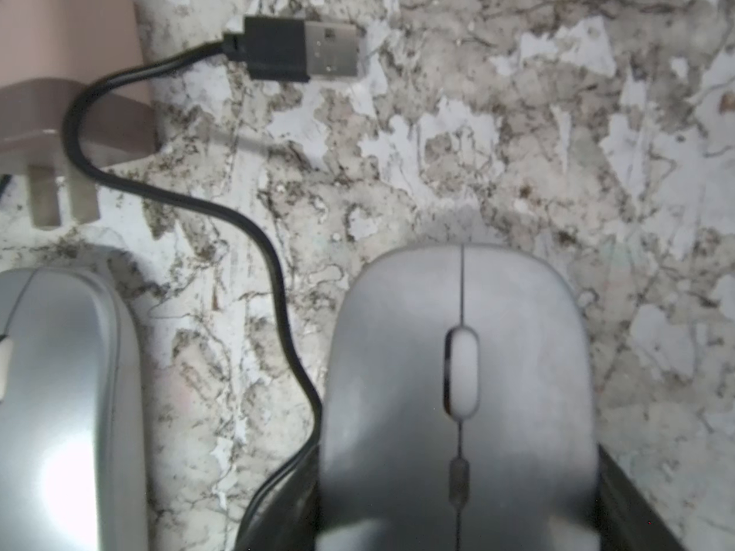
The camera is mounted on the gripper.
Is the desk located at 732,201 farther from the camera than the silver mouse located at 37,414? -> Nope
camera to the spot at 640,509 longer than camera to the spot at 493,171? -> Nope
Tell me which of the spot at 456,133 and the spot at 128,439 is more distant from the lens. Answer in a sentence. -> That's the spot at 128,439.
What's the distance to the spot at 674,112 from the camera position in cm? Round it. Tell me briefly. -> Depth: 8 centimeters.
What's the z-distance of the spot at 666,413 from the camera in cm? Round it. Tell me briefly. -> 8 centimeters.
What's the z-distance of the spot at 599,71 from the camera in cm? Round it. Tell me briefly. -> 8 centimeters from the camera.
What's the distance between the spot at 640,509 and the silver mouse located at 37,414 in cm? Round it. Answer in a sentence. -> It's about 14 centimeters.
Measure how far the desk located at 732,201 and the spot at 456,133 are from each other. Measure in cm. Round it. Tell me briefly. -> About 7 centimeters apart.
